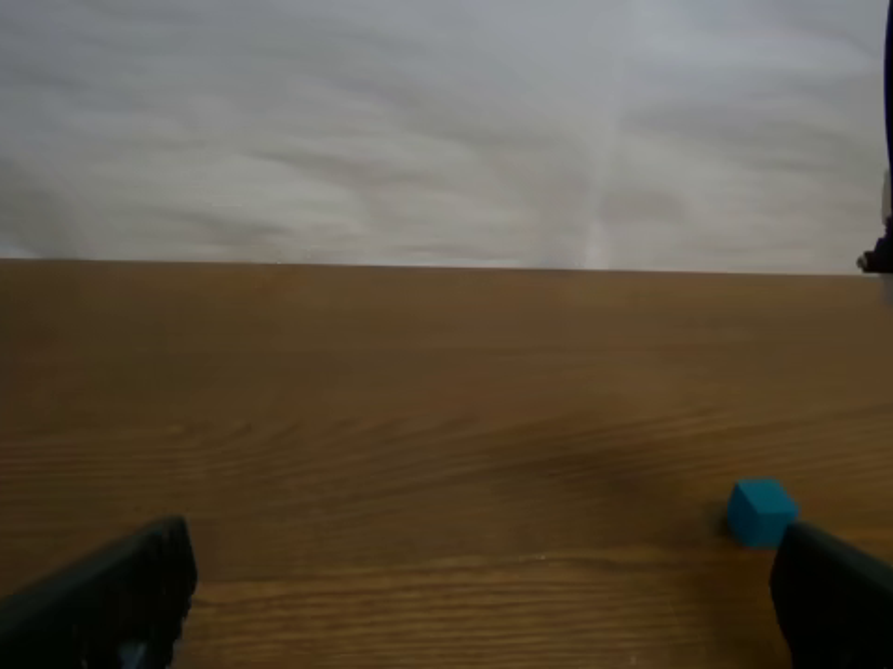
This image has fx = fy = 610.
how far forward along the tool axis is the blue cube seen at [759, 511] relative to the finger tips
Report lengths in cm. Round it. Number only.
19
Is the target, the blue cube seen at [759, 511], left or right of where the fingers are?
right
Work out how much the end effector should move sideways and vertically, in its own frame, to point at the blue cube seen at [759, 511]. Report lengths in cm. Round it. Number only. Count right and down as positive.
[14, 16]
